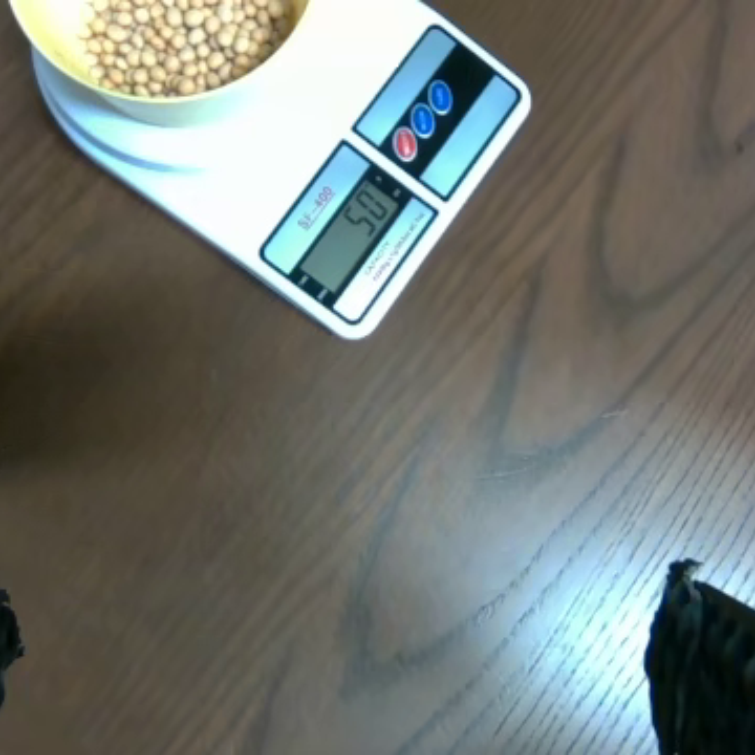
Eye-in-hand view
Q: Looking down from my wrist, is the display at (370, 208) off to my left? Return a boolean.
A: False
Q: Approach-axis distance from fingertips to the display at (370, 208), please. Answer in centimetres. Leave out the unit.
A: 24.4
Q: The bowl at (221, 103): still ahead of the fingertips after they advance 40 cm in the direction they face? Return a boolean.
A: False
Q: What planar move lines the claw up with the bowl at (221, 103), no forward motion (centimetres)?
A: left by 4.5, then up by 5.2
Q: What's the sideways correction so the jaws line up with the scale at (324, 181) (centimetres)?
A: left by 0.6
